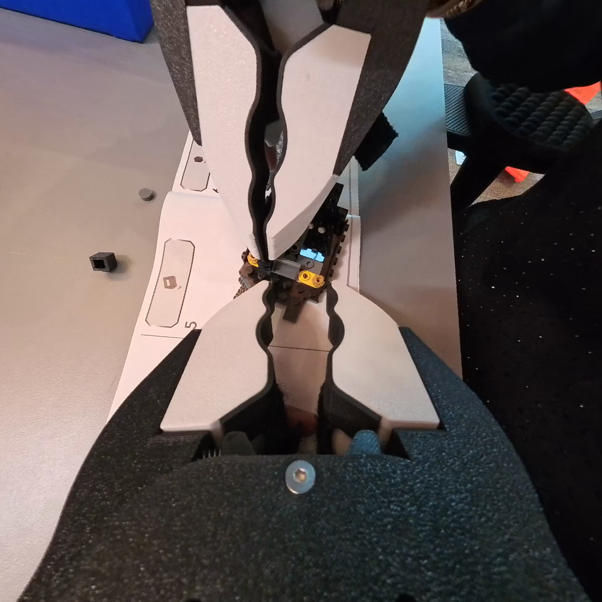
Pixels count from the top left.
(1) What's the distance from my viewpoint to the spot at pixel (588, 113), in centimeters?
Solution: 29.7 centimeters
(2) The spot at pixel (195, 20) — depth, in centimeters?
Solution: 8.6 centimeters
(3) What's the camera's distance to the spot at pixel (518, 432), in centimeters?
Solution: 13.4 centimeters
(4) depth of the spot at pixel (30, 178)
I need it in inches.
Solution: 6.3 inches
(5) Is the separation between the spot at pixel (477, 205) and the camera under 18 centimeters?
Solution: no
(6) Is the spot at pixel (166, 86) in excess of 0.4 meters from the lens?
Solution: no
